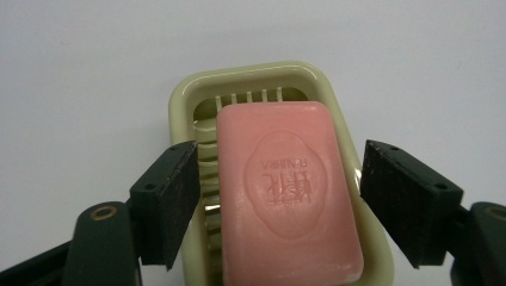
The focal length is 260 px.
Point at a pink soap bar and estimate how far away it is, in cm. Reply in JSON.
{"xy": [290, 243], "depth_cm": 9.2}
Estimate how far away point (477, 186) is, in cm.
15.2
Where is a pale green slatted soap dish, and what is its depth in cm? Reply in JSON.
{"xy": [283, 80], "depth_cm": 14.1}
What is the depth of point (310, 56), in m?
0.181
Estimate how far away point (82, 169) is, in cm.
14.6
